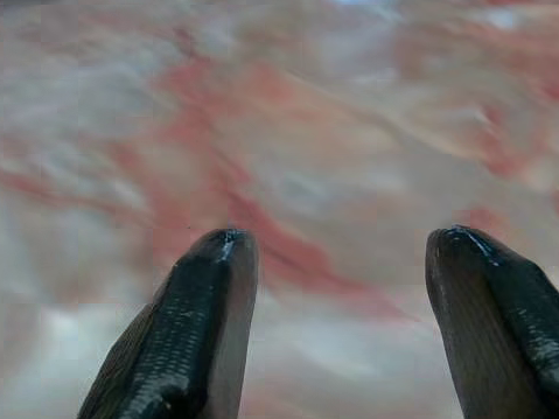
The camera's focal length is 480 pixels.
The distance between the camera and the point at [226, 280] comes out to 3.0 in.
Of the point at [82, 349] and the point at [397, 146], the camera is farther from the point at [397, 146].
From the lens, the point at [174, 283] is about 2.9 in away.
The point at [356, 161] appears at a camera distance of 10.1 in.
The camera depth at the point at [546, 91] is 10.9 in.
From the lens, the point at [403, 182] is about 9.2 in away.
